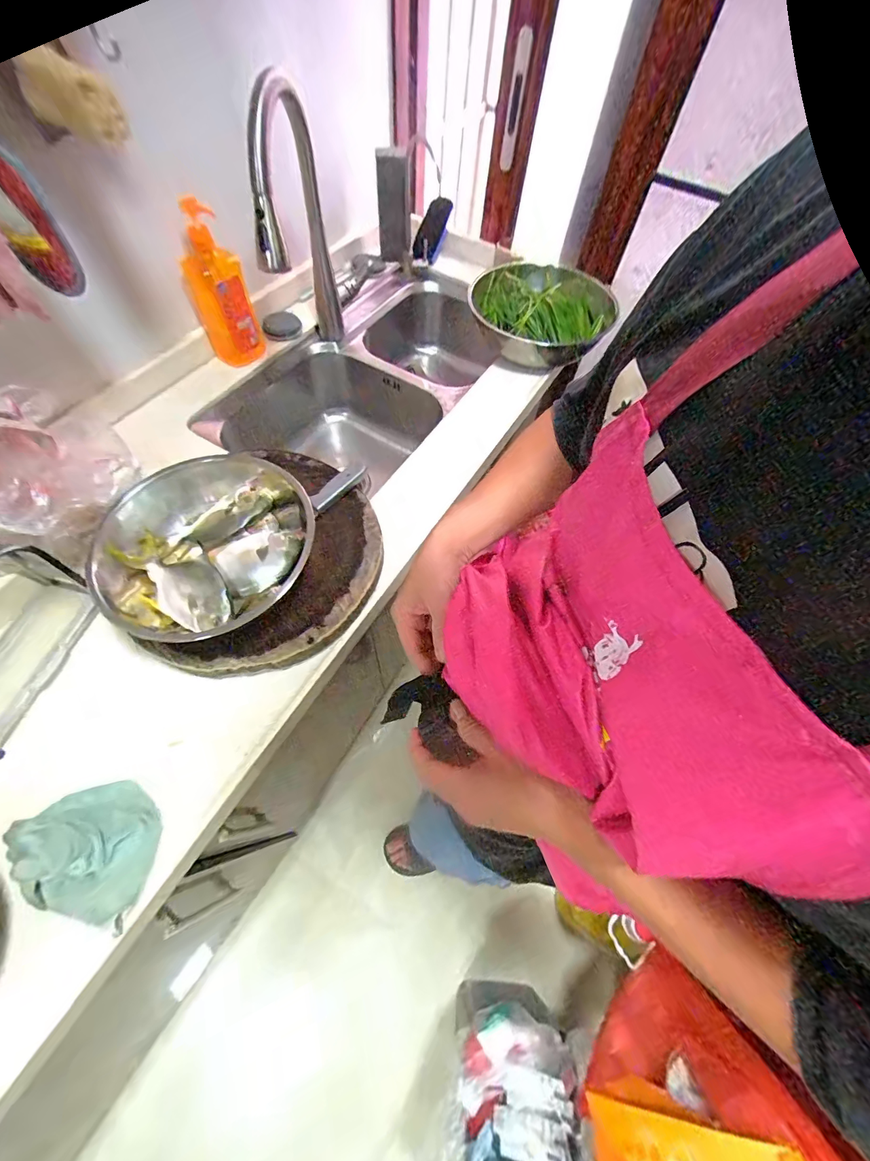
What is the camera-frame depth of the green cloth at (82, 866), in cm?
44.0
